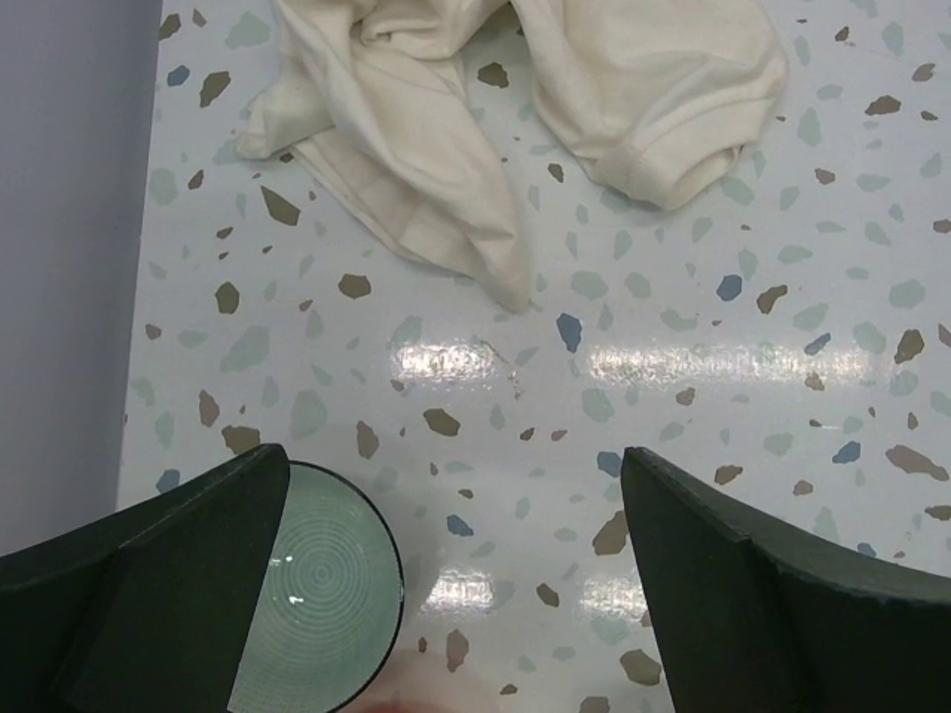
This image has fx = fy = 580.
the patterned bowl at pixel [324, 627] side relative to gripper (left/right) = left
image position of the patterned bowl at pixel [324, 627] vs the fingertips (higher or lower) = lower
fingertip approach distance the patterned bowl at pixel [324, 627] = 1.3 centimeters
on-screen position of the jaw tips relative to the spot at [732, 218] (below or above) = below
